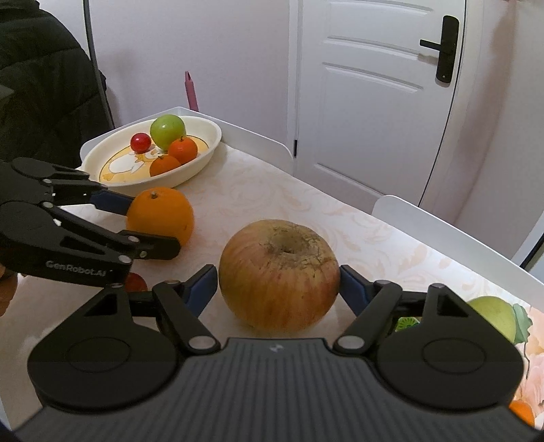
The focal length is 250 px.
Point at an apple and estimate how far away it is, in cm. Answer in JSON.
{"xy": [279, 274], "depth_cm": 10.9}
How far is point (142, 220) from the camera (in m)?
0.176
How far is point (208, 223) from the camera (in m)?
0.239
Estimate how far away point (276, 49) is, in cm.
106.9
